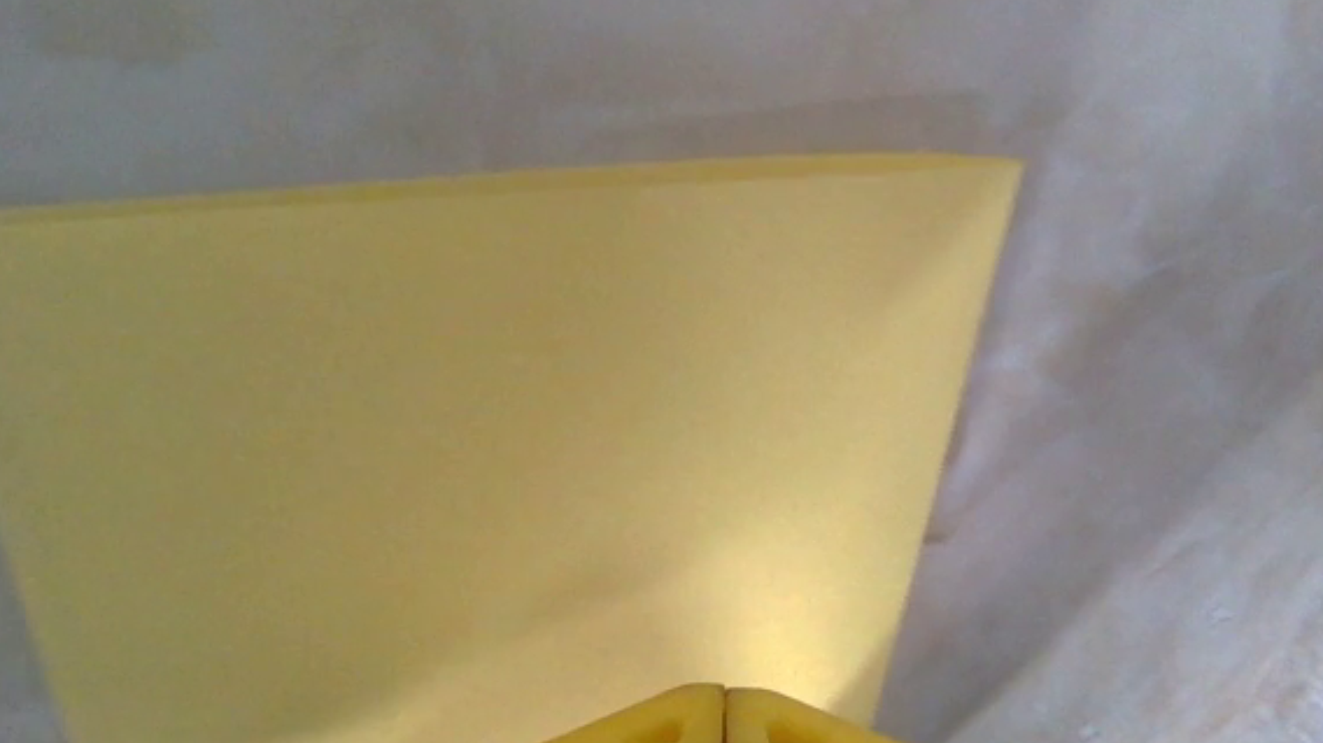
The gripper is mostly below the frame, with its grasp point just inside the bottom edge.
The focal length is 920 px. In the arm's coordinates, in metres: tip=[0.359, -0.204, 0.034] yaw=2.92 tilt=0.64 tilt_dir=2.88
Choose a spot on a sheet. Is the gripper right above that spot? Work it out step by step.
Sheet: pixel (501, 485)
Spot straight below the gripper: (629, 632)
Offset right in the image ≈ -0.013 m
Offset up in the image ≈ 0.026 m
Image right, in the arm's axes = (cos(yaw), sin(yaw)) = (cos(2.92), sin(2.92)) = (-0.976, 0.220)
Image up, in the arm's axes = (-sin(yaw), cos(yaw)) = (-0.220, -0.976)
Move = offset right × image right + offset up × image up = -0.013 × (-0.976, 0.220) + 0.026 × (-0.220, -0.976) = (0.007, -0.028) m
Goal = tip + move = (0.359, -0.204) + (0.007, -0.028) = (0.366, -0.232) m
Length of the move = √(0.007² + (-0.028)²) = 0.029 m
Lined up (within 0.02 m)? 0.029 ≥ 0.02, so no
